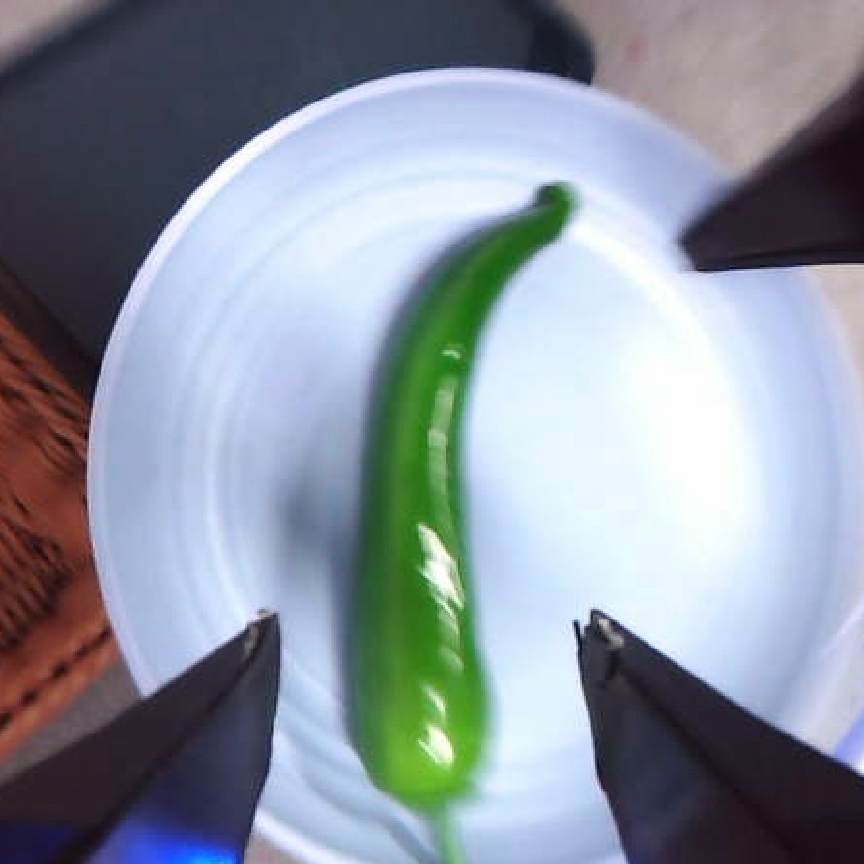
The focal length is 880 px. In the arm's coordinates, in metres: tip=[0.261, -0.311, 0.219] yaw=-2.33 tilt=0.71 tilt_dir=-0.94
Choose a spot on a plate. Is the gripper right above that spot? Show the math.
Plate: pixel (671, 464)
Spot straight below the gripper: (350, 717)
Error right in the image ≈ 0.083 m
Error up in the image ≈ 0.064 m
Image right, in the arm's axes = (cos(yaw), sin(yaw)) = (cos(-2.33), sin(-2.33)) = (-0.688, -0.725)
Image up, in the arm's axes = (-sin(yaw), cos(yaw)) = (0.725, -0.688)
Move = error right × image right + error up × image up = 0.083 × (-0.688, -0.725) + 0.064 × (0.725, -0.688) = (-0.011, -0.104) m
Target = tip + move = (0.261, -0.311) + (-0.011, -0.104) = (0.250, -0.415) m
Length of the move = √((-0.011)² + (-0.104)²) = 0.105 m
Lined up (within 0.02 m)? 0.105 ≥ 0.02, so no
